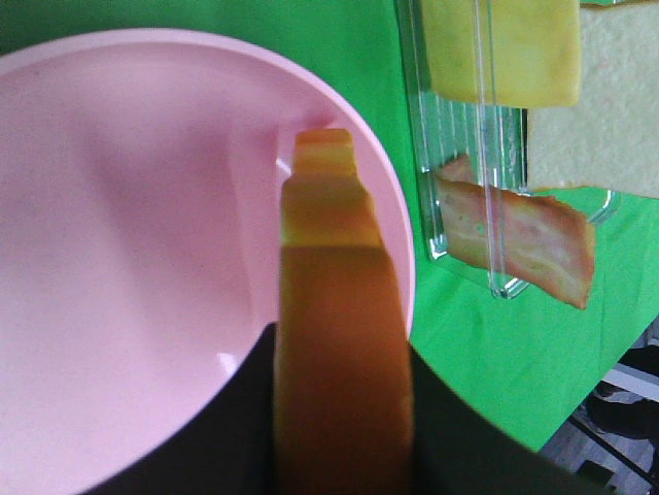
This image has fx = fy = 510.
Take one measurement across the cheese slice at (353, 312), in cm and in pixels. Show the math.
Real size ≈ 1.9 cm
Edges: (280, 312), (402, 312)
Apparent size = 402 − 280 = 122 px
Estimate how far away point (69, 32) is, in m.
0.151
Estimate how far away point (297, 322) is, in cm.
7.7
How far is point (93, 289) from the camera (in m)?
0.161
